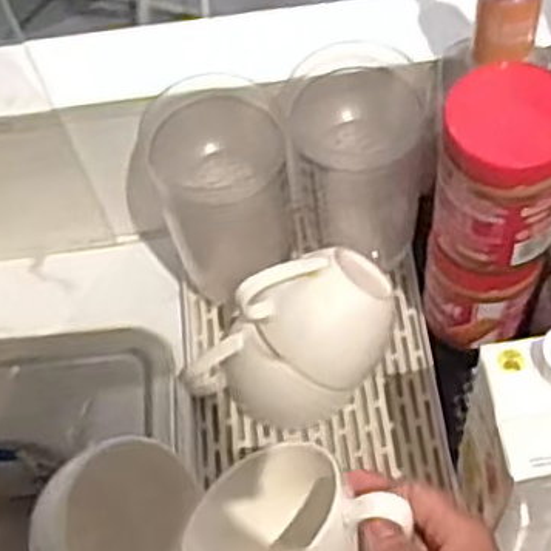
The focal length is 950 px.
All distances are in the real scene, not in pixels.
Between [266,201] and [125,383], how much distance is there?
0.184 meters

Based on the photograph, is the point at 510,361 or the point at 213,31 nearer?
the point at 510,361

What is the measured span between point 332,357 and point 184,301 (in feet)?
0.475

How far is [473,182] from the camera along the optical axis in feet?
1.678

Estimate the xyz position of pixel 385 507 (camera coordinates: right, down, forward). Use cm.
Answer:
(5.4, 11.3, 46.0)

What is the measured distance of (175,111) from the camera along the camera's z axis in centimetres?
59.3

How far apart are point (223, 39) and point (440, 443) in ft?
1.013

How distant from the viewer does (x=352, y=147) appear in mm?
612

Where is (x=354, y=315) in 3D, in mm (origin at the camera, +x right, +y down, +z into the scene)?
(51, 26, 615)

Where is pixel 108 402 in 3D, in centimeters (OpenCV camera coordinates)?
(-12.0, 9.1, 68.5)

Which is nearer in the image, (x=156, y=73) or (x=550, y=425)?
(x=550, y=425)

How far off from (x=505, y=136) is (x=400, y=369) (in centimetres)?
22.0

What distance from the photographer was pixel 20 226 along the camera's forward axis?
0.748 m

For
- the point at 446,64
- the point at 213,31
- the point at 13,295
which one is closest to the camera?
the point at 446,64

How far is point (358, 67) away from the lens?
589mm

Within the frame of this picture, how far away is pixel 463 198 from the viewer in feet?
1.709

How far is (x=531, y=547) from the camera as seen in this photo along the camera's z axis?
1.922 feet

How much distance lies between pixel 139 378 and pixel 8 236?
16.3 cm

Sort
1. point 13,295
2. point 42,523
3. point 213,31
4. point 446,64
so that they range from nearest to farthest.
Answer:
1. point 42,523
2. point 446,64
3. point 213,31
4. point 13,295

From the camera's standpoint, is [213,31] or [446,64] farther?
[213,31]

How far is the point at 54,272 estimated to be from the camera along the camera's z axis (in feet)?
2.419

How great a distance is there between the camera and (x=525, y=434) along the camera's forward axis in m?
0.439

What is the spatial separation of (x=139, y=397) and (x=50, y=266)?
0.134 meters
